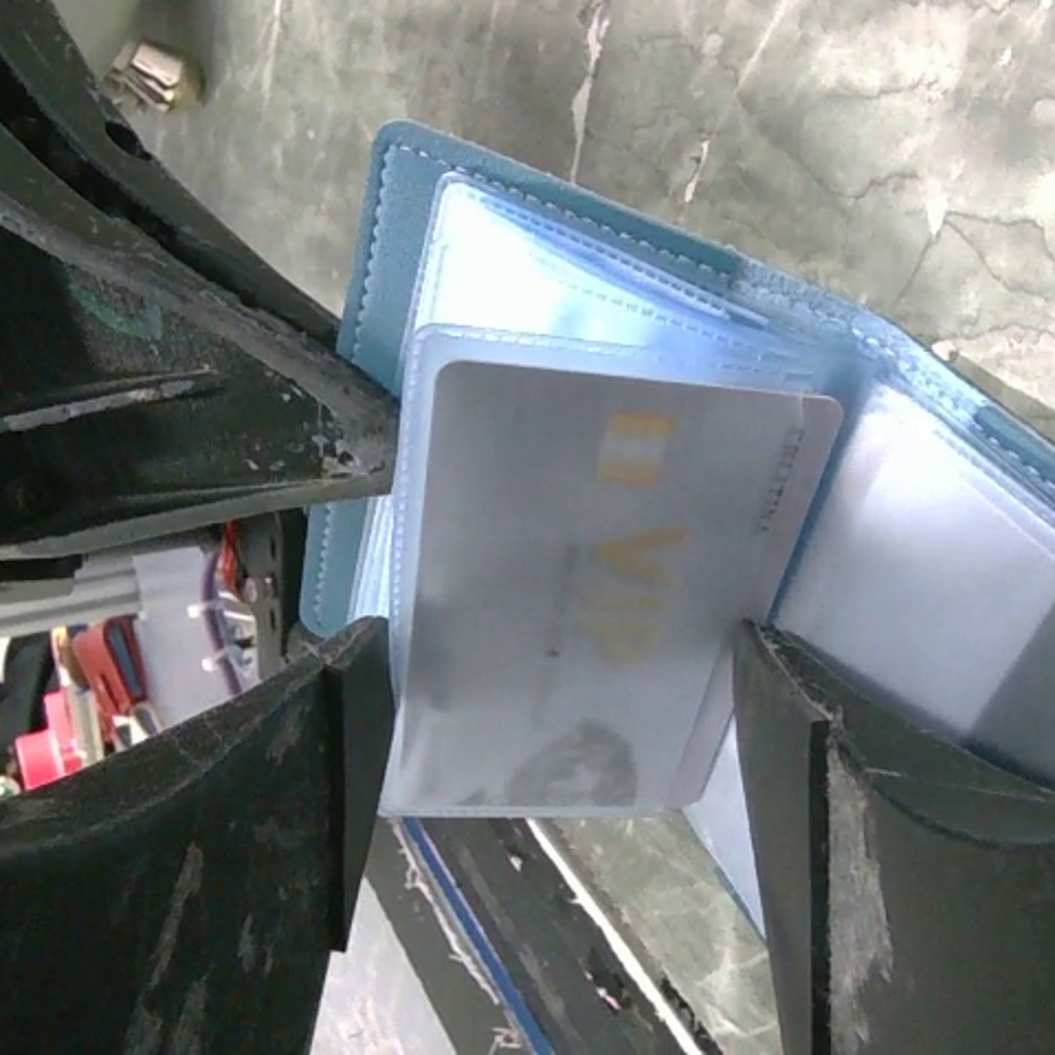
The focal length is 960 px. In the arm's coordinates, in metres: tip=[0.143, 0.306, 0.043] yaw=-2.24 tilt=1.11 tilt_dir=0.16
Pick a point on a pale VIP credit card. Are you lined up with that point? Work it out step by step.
Pale VIP credit card: at (601, 522)
Spot straight below the gripper: (565, 642)
Offset right in the picture ≈ 0.017 m
Offset up in the picture ≈ 0.022 m
Picture right, in the arm's axes = (cos(yaw), sin(yaw)) = (cos(-2.24), sin(-2.24)) = (-0.620, -0.784)
Picture up, in the arm's axes = (-sin(yaw), cos(yaw)) = (0.784, -0.620)
Move = offset right × picture right + offset up × picture up = 0.017 × (-0.620, -0.784) + 0.022 × (0.784, -0.620) = (0.007, -0.027) m
Target = tip + move = (0.143, 0.306) + (0.007, -0.027) = (0.150, 0.279) m
Length of the move = √(0.007² + (-0.027)²) = 0.028 m
Lined up (within 0.02 m)? 0.028 ≥ 0.02, so no
